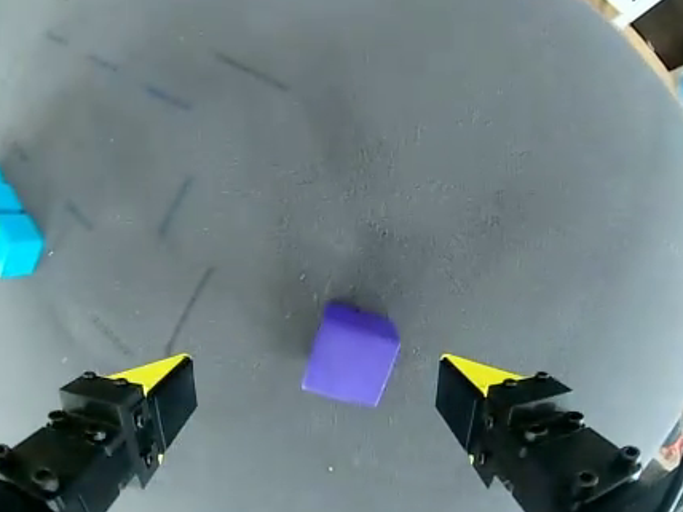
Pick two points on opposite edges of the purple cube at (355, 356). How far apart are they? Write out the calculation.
True span: about 3.1 cm
Endpoints: (312, 342), (393, 369)
Span in pixels = sqrt((393 - 312)^2 + (369 - 342)^2) = 85 px
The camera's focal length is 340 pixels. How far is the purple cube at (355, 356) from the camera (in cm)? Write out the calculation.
Depth = focal length * true span / span in pixels = 340 * 3.1 / 85 = 12.4 cm
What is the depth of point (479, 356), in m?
0.14
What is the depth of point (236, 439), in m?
0.15
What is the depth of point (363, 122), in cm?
14.3
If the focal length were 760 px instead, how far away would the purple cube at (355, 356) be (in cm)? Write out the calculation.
Depth = focal length * true span / span in pixels = 760 * 3.1 / 85 = 27.7 cm
